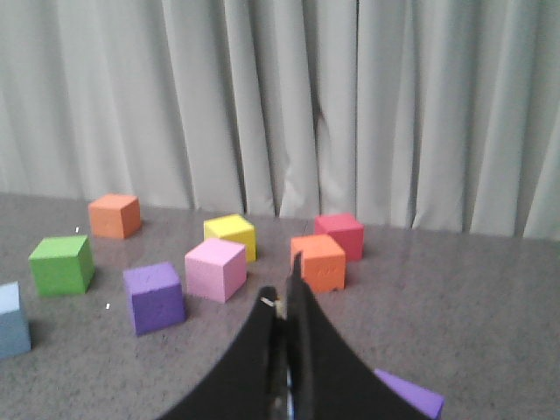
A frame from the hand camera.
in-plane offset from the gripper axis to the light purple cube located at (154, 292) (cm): left 15; down 21
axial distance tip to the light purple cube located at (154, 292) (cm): 34
